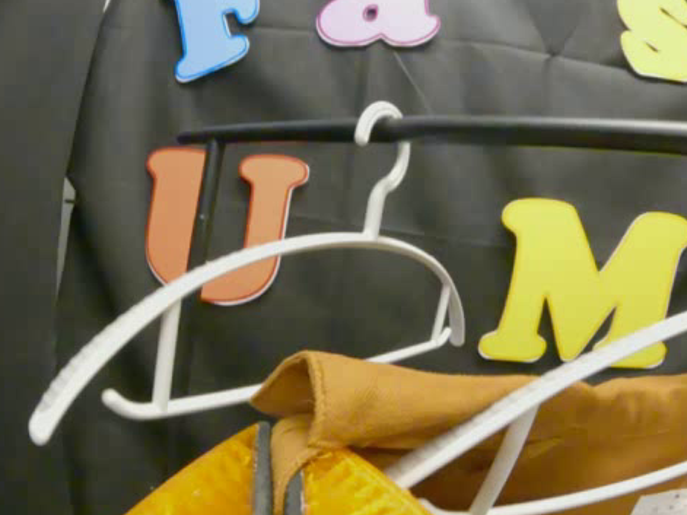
Depth to the black rail at 575,136, please. (Unit: mm) Digits only.

192

Depth comparison between the surface at 38,391 and the surface at 288,136: which is farther?

surface at 38,391

Kindly provide the distance between the black rail at 575,136 and the surface at 83,445. (Unit: mm) Digits only.

1071

whats closer to the camera the surface at 328,509 or the surface at 175,187

surface at 328,509

Tell me the distance between the camera and the surface at 556,168. (Unit: mm) Digits only.

656

